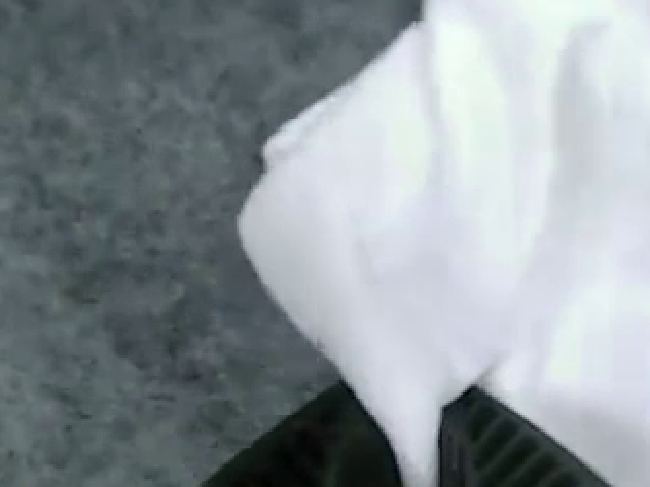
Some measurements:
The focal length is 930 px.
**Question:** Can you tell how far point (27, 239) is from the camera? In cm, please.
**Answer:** 12.2cm or so.

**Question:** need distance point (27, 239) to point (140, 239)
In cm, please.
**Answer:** Looks like 1.4cm.

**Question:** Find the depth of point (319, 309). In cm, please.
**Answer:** It's about 11.9cm away.

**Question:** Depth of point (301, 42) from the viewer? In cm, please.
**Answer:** I'd estimate 10.6cm.

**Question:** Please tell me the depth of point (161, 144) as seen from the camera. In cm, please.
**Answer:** 11.4cm.

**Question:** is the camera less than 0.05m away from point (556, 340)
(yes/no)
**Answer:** No

